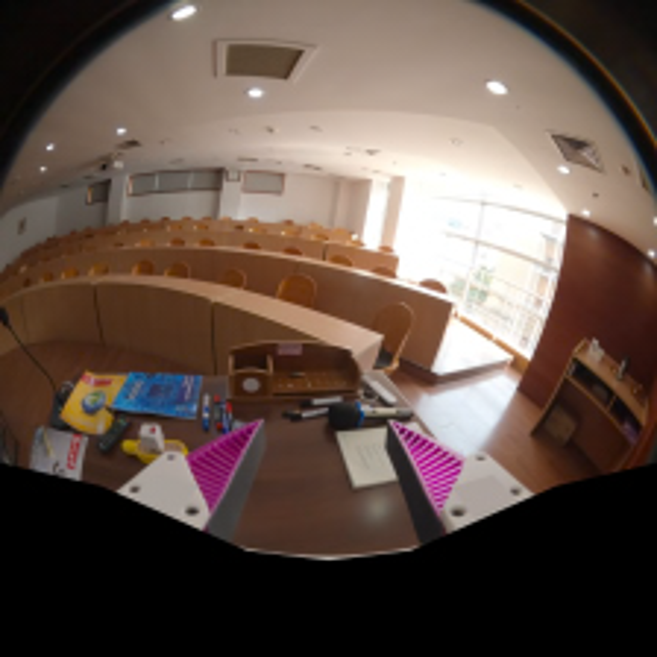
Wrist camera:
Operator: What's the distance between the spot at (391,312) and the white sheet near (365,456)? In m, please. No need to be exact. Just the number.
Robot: 1.8
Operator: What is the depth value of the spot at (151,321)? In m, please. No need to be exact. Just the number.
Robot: 2.1
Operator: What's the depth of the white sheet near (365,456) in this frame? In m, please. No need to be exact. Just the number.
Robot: 0.6
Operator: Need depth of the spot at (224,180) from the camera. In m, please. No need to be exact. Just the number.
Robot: 5.8
